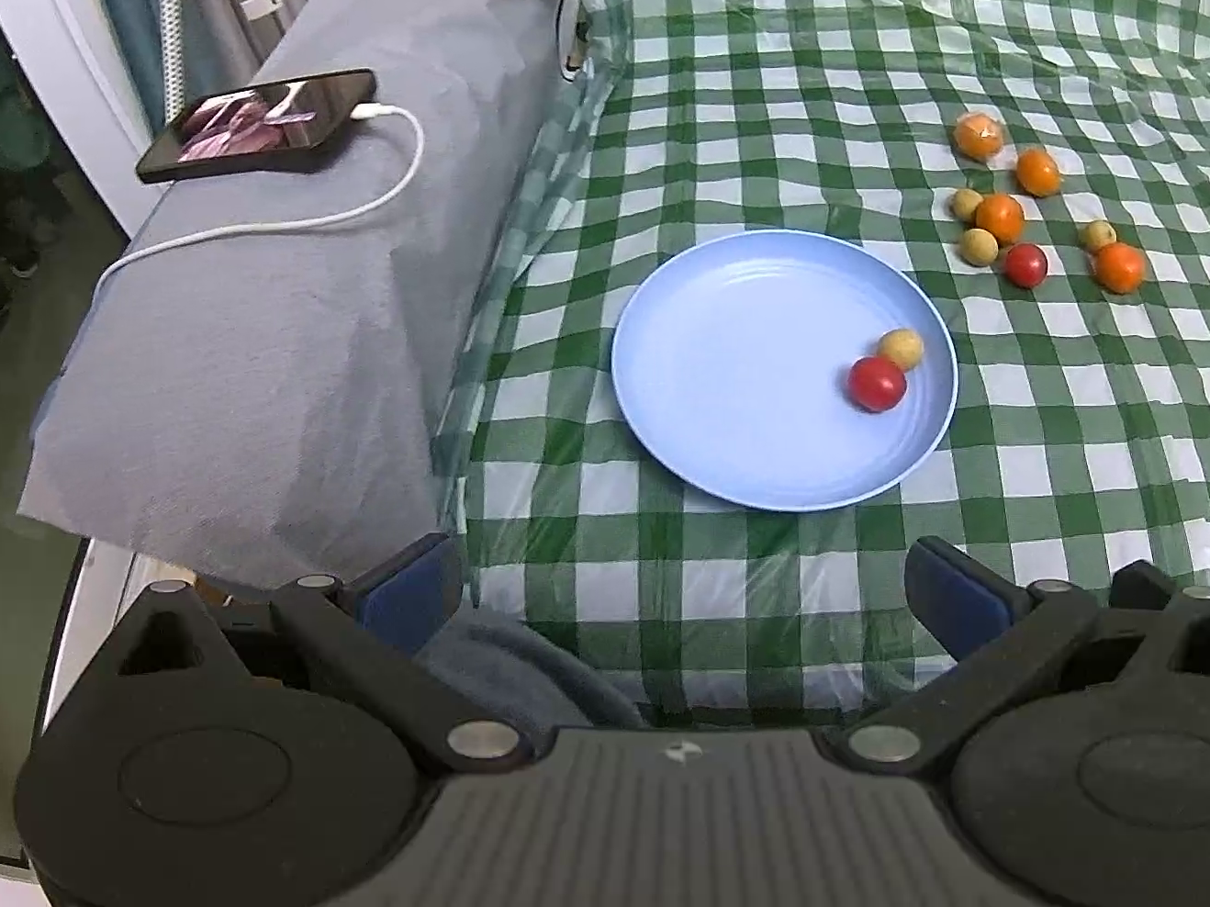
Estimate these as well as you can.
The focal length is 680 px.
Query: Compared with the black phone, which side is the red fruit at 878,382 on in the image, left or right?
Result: Right.
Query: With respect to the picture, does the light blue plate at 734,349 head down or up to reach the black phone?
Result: Up.
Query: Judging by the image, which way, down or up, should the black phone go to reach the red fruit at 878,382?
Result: Down.
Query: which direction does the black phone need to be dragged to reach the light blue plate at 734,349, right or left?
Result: Right.
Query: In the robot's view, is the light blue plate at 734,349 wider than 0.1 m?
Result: Yes.
